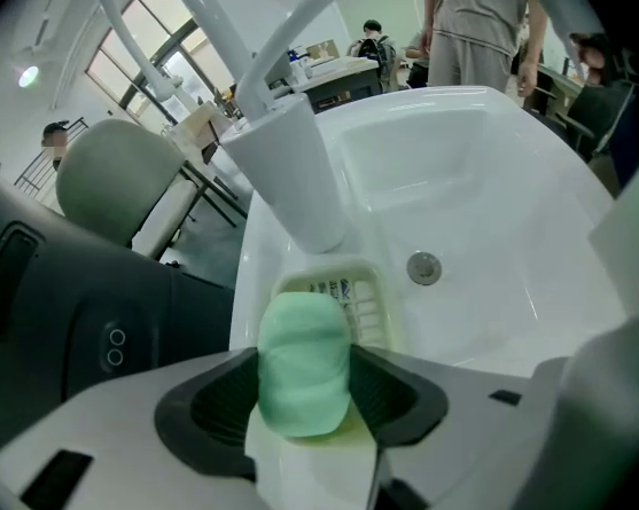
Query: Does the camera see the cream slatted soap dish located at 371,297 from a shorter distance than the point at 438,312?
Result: yep
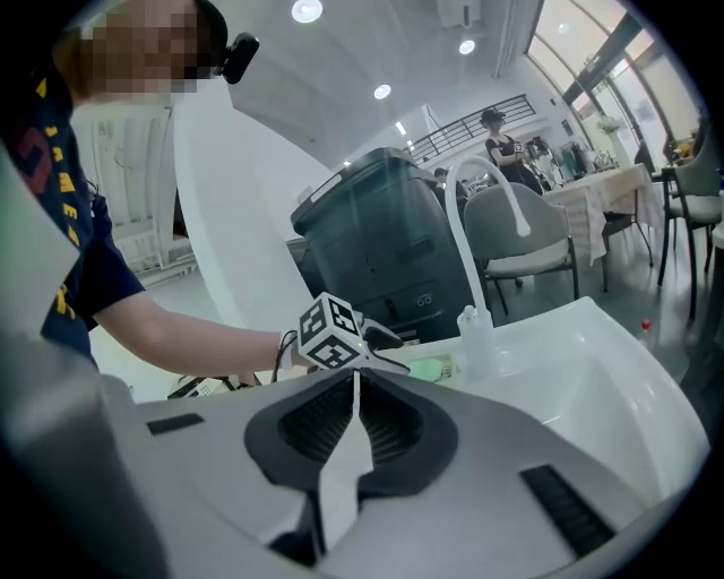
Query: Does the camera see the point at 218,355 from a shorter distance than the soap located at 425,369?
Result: yep
